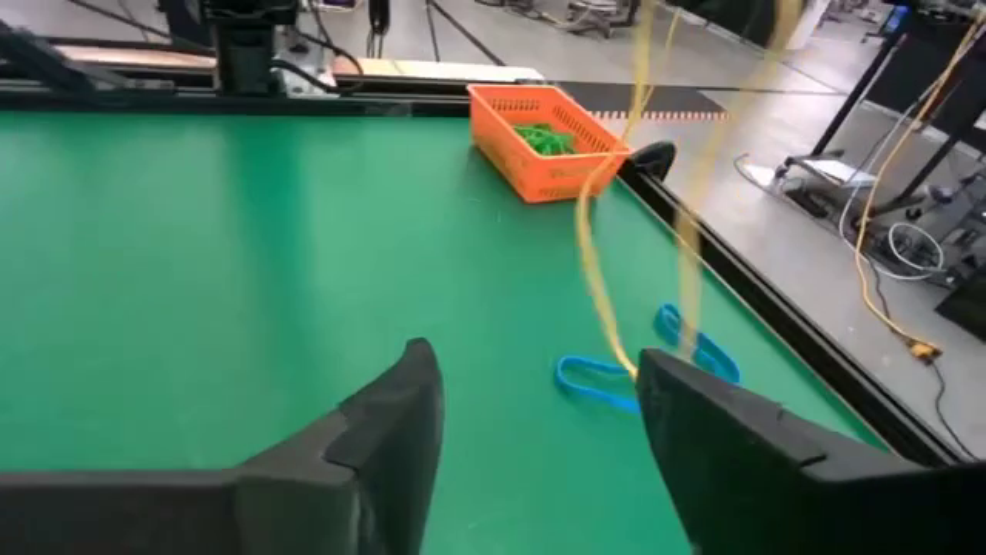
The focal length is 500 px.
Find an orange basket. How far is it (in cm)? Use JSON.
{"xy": [546, 178], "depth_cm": 45.1}
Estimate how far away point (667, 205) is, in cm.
50.2
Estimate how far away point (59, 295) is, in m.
0.290
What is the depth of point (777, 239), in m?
2.326
